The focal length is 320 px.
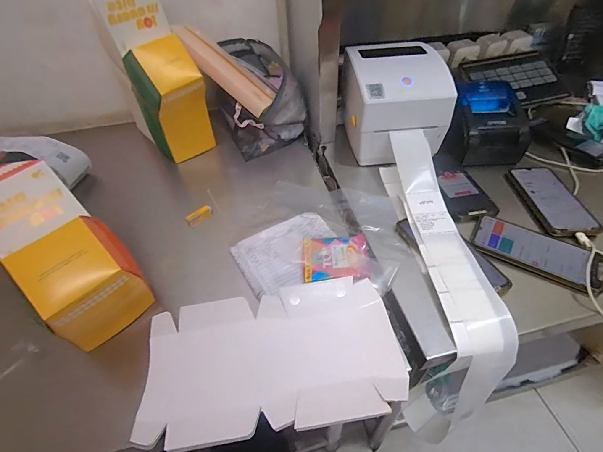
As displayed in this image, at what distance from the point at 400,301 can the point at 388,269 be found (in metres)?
0.047

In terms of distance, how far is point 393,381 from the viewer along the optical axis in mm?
383

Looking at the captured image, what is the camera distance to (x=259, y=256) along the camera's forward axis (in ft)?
1.758

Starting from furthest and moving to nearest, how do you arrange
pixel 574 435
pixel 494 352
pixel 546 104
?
pixel 574 435 > pixel 546 104 > pixel 494 352

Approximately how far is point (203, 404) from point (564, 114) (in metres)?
0.993

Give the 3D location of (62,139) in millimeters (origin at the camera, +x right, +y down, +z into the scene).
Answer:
(-646, -235, 870)

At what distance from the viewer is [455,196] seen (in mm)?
579

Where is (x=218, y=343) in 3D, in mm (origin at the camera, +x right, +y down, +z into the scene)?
(-112, 158, 432)

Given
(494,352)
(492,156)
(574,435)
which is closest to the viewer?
(494,352)

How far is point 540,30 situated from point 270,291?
108.1cm

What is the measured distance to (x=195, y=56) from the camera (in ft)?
2.063

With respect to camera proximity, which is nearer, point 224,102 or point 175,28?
point 175,28

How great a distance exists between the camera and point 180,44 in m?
0.595

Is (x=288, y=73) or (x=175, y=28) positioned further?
(x=288, y=73)

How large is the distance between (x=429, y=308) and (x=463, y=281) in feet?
0.210

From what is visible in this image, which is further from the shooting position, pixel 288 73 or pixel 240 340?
pixel 288 73

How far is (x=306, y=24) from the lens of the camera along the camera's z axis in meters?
0.817

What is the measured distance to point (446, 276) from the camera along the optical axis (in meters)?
0.459

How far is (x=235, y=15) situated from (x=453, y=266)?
2.425ft

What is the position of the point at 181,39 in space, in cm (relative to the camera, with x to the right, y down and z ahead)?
(-22.6, -35.1, 60.6)

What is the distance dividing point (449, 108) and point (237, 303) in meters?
0.497

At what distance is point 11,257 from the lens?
367 mm

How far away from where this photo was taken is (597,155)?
65.4 centimetres
